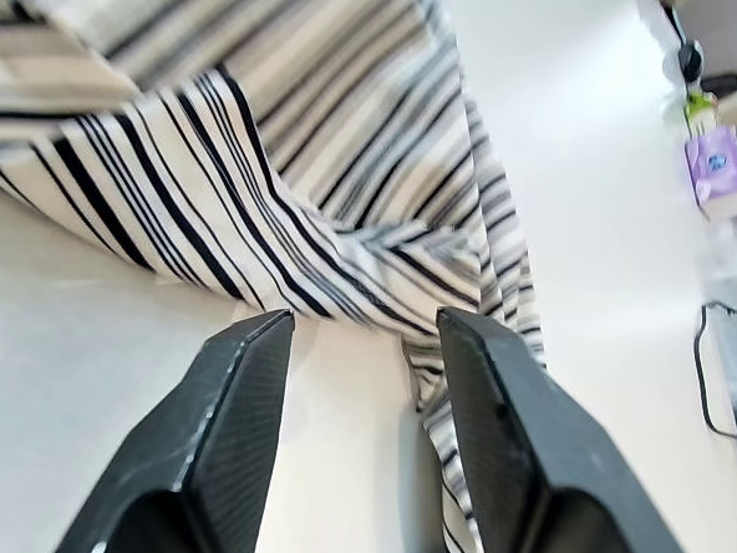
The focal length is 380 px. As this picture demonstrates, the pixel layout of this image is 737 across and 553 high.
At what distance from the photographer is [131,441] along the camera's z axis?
57 millimetres

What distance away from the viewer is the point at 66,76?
111 mm

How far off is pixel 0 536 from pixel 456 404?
0.110 meters

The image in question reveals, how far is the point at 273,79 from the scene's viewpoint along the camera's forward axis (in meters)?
0.157

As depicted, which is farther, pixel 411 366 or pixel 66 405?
pixel 411 366

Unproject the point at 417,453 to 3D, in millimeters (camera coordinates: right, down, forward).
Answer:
(21, 76, 159)

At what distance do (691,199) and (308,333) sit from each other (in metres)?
0.754

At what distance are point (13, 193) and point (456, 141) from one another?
0.544 ft

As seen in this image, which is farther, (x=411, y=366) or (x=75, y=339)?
(x=411, y=366)

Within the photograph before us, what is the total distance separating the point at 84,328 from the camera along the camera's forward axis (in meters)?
0.103

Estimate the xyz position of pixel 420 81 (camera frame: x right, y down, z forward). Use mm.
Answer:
(25, -93, 187)

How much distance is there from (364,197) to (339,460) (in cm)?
10.9

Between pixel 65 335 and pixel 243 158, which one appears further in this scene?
pixel 243 158

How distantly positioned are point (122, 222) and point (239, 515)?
0.297 feet

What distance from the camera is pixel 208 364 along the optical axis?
0.069 m

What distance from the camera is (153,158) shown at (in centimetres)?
11.8

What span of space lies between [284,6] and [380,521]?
20.8cm

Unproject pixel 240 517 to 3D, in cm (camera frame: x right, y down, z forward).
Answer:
(-2.2, 4.2, 6.4)

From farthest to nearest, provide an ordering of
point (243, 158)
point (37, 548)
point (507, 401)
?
point (243, 158), point (37, 548), point (507, 401)

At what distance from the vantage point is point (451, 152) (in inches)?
7.24

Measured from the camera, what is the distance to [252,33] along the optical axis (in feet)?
0.499

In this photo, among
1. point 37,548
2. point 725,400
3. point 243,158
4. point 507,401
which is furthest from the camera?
point 725,400

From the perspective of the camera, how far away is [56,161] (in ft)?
0.343
